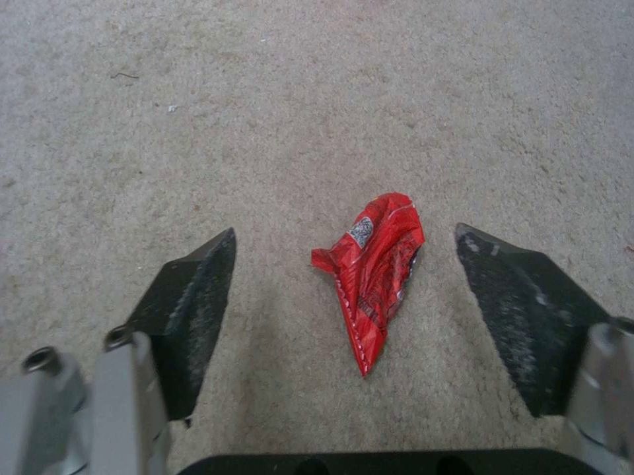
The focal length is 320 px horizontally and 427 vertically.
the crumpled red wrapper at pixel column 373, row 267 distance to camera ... 159 mm
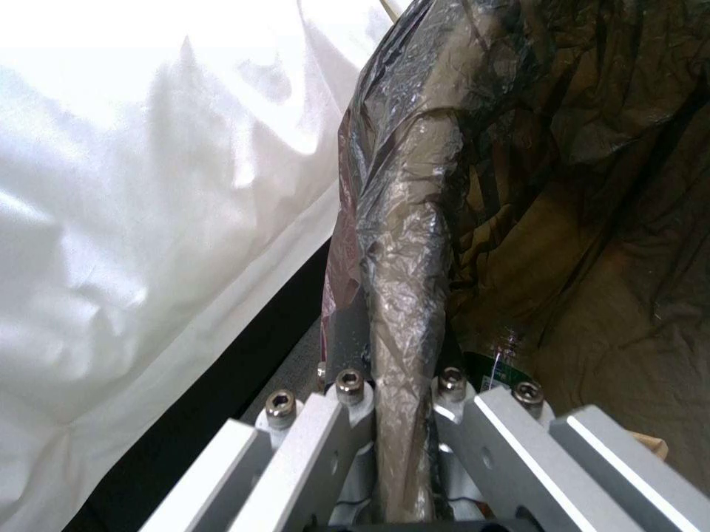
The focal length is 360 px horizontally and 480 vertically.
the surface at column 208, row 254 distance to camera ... 224 mm
